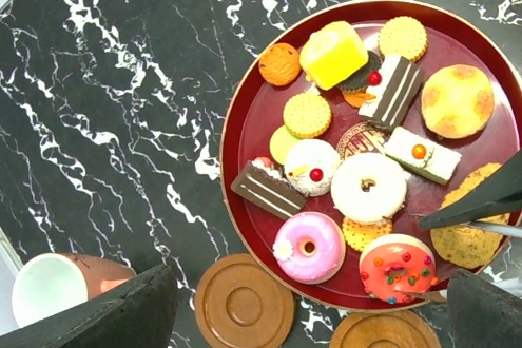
In reality, the larger of the white doughnut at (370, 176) and the brown saucer at (243, 302) is the brown saucer.
Measured along the camera's axes, the move that sends the brown saucer at (243, 302) to where the white doughnut at (370, 176) is comes to 126 mm right, 125 mm up and 50 mm back.
